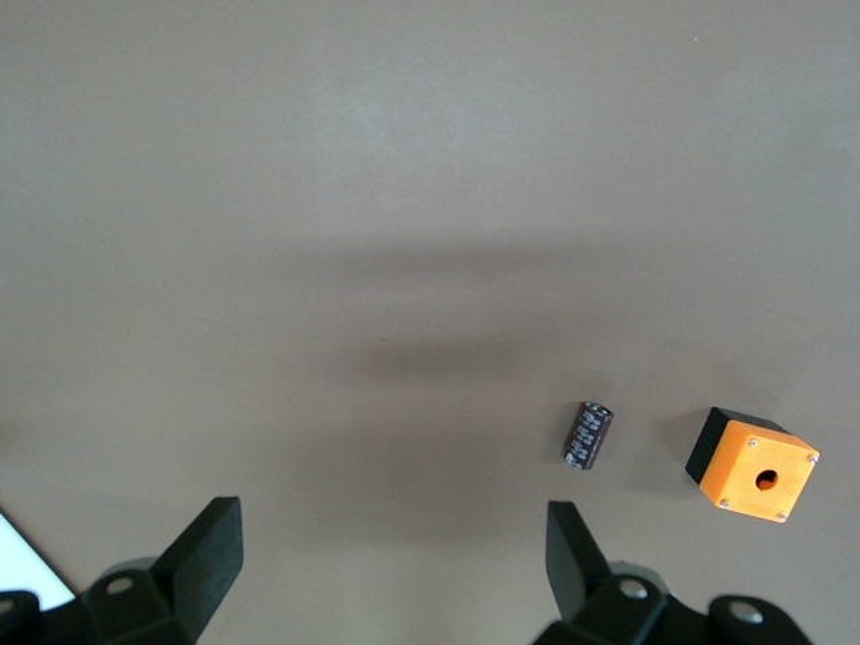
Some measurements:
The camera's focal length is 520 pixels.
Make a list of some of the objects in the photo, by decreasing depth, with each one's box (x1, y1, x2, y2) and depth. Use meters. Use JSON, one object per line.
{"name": "black cylindrical capacitor", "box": [564, 402, 614, 470], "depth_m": 0.505}
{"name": "orange and black box", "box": [685, 407, 820, 523], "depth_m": 0.472}

